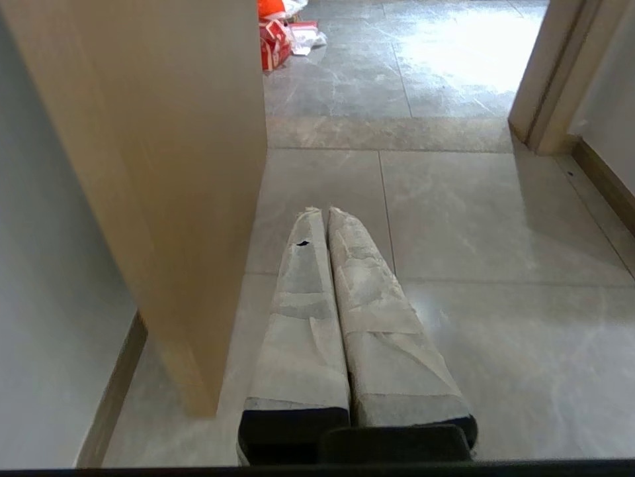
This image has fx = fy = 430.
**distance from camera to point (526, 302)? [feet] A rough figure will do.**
4 feet

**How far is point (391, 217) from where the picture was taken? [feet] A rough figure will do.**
4 feet

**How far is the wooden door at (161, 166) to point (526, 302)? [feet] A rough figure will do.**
3 feet

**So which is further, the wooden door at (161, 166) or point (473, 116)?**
point (473, 116)

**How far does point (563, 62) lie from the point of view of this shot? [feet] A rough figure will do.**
5 feet

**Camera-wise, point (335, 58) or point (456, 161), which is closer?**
point (456, 161)

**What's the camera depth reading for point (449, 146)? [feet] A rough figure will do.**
5 feet

